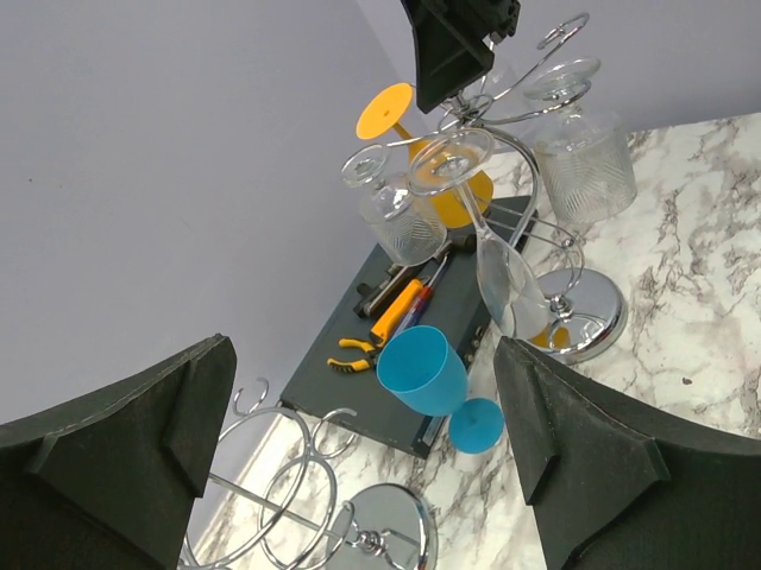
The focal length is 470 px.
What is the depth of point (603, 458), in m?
0.08
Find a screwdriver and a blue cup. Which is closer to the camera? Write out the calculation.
Screwdriver: pixel (421, 302), depth ≈ 70.9 cm
Blue cup: pixel (421, 368), depth ≈ 54.0 cm
Comparison: 54.0 < 70.9
Closer to the camera: blue cup
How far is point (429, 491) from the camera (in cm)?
56.7
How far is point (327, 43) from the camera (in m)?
0.84
